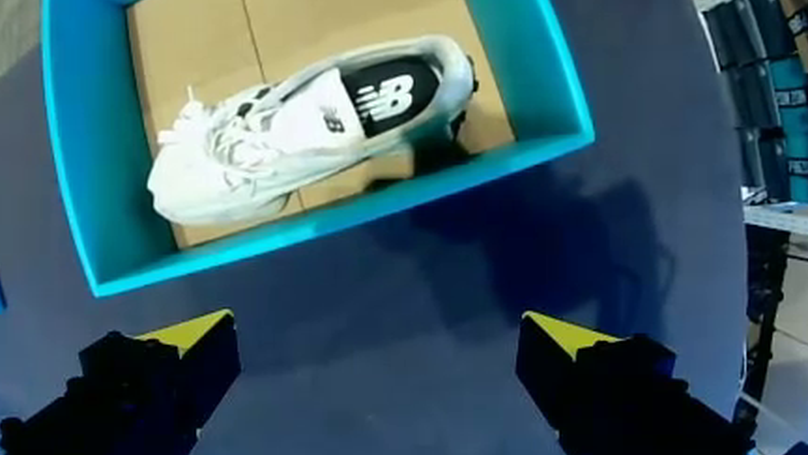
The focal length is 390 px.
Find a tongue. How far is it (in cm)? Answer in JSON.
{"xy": [318, 117], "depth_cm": 26.2}
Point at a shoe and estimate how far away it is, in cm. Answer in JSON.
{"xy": [230, 160], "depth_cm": 27.3}
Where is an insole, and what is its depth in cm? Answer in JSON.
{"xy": [388, 90], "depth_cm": 31.3}
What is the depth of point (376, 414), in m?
0.372
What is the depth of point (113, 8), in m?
0.333
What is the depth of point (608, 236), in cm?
36.1
